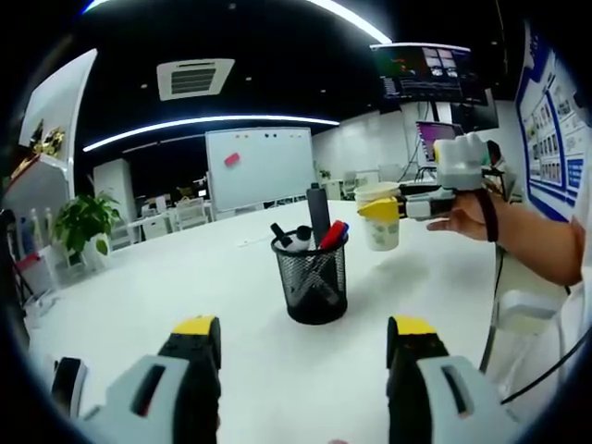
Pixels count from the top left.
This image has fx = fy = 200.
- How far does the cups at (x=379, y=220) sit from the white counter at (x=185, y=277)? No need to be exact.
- In the real scene, the white counter at (x=185, y=277) and the cups at (x=379, y=220) are separated by 422 mm, point to point.
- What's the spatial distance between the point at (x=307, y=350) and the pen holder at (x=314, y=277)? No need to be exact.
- The distance separating the point at (x=307, y=350) and the pen holder at (x=314, y=277) is roughly 80 mm.
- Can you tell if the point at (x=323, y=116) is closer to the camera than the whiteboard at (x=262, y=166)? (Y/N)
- N
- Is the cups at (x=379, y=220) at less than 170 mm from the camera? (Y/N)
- N
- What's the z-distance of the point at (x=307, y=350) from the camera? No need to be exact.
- The distance between the lens and the point at (x=307, y=350) is 175 mm.
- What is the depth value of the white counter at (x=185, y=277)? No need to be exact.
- The distance from the camera to the white counter at (x=185, y=277) is 381 mm.
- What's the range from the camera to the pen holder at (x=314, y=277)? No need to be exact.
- From where the picture was taken, the pen holder at (x=314, y=277) is about 197 mm away.
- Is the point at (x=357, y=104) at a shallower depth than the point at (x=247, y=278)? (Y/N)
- N
